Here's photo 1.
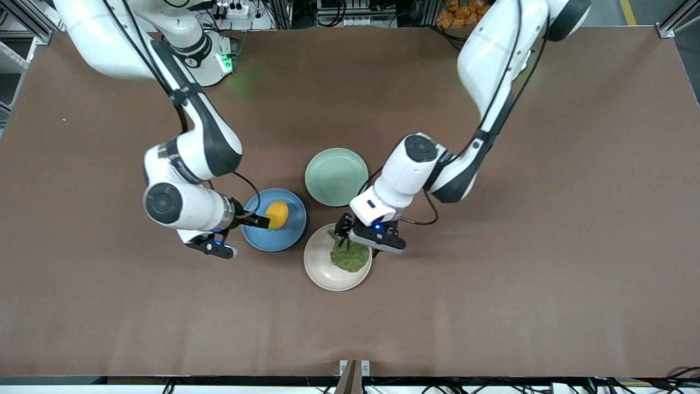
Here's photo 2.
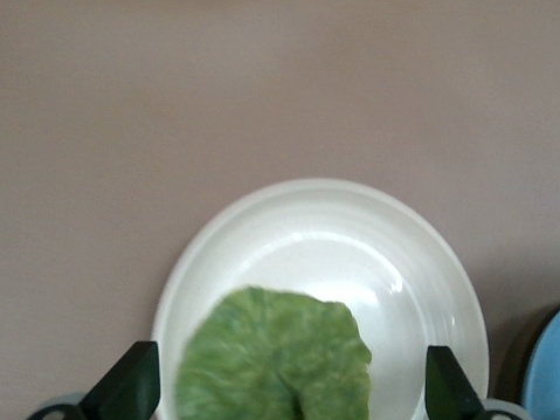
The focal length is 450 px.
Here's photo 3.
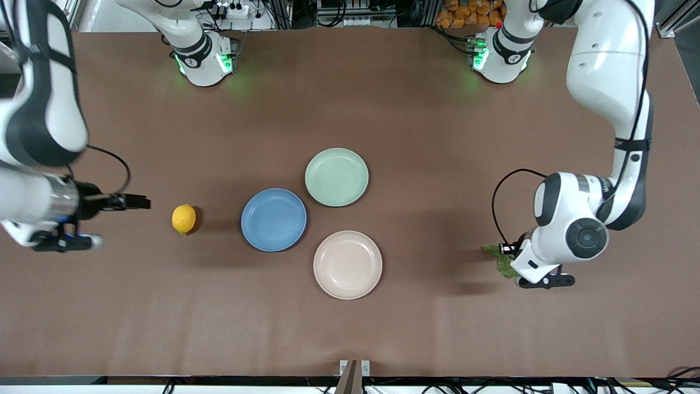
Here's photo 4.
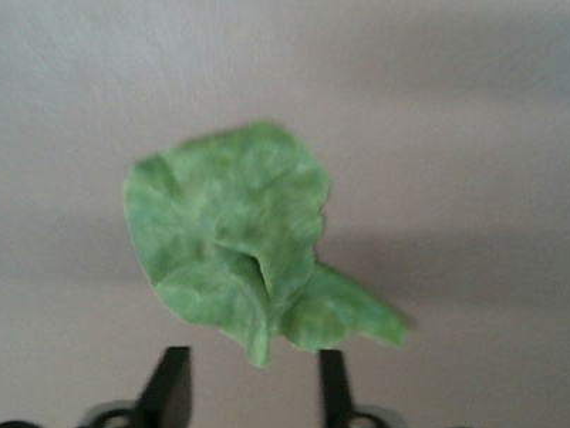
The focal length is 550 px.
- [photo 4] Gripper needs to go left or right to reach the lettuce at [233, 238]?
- left
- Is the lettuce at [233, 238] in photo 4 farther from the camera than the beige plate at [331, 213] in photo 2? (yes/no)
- no
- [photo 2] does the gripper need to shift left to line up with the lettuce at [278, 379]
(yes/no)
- yes
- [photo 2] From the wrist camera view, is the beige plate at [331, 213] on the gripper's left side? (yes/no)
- no
